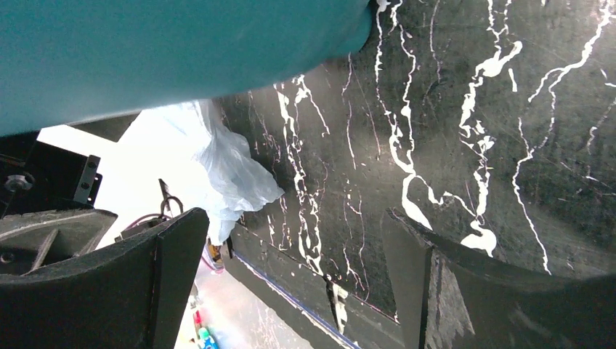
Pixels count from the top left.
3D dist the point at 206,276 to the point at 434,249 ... 75.5 cm
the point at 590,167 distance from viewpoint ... 13.8 cm
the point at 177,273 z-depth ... 11.7 cm
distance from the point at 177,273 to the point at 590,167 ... 18.0 cm
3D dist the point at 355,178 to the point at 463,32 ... 12.9 cm
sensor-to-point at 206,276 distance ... 75.8 cm
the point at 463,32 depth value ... 16.5 cm
